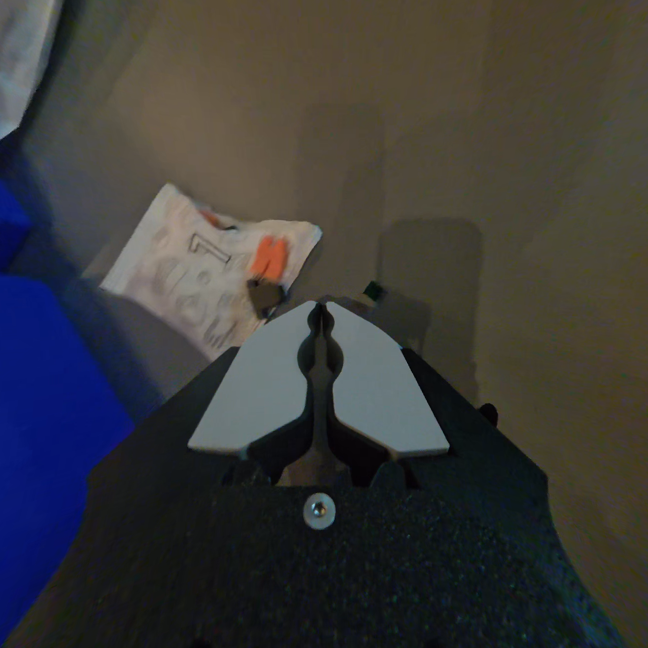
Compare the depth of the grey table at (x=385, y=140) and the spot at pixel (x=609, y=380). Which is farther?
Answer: The grey table at (x=385, y=140).
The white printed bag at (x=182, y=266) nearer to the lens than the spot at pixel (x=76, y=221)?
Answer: Yes.
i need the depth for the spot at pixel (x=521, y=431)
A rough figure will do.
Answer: 13 centimeters.
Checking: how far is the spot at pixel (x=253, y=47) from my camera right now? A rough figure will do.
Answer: 16 centimeters.
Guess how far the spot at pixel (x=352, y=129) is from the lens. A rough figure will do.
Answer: 15 centimeters.
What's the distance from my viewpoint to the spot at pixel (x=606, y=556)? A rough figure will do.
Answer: 12 centimeters.
